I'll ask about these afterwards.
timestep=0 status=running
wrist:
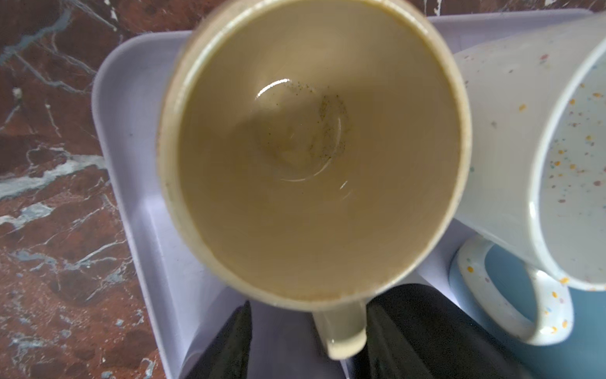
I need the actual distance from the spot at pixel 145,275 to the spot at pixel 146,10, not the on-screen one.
around 131 mm
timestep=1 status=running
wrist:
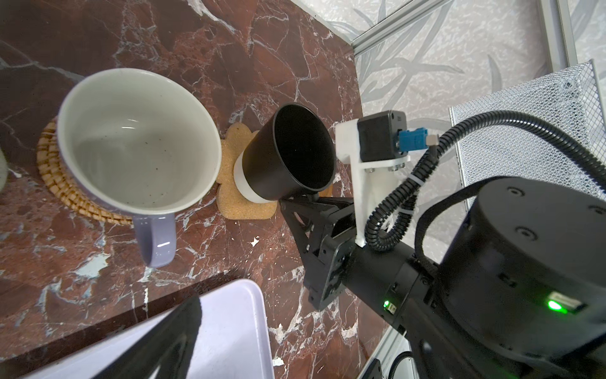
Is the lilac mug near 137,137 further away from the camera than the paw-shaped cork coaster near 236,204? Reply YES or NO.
NO
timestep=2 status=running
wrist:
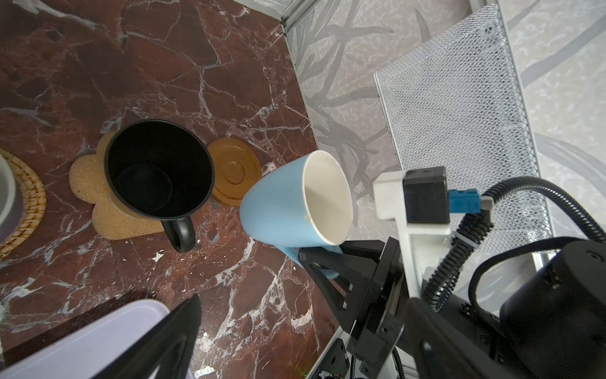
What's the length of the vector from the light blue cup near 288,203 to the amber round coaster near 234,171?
around 215 mm
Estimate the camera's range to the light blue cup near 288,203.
around 178 mm
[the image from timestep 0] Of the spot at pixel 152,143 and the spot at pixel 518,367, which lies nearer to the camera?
the spot at pixel 518,367
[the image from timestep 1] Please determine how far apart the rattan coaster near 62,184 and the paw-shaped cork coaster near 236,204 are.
around 148 mm
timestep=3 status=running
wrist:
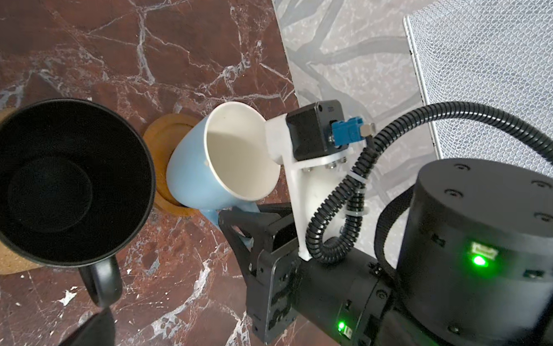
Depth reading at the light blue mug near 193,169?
around 235 mm
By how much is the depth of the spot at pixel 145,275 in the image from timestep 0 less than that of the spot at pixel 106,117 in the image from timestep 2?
106 mm
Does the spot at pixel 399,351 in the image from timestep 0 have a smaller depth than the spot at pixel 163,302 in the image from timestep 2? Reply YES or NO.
YES
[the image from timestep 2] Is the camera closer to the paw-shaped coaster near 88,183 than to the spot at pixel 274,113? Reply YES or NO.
YES
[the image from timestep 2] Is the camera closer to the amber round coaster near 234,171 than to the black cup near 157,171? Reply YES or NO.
NO
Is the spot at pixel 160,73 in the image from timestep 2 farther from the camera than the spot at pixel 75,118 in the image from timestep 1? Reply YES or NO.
YES
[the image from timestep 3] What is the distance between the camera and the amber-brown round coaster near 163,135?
around 296 mm
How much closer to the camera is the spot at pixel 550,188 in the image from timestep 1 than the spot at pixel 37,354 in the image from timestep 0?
70 mm
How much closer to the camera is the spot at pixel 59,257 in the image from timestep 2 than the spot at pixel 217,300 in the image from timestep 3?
120 mm
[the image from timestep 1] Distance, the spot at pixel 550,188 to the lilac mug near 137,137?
around 290 mm
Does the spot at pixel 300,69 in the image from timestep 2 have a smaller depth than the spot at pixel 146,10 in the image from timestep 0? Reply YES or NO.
NO
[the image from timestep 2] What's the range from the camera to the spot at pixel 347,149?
around 596 mm
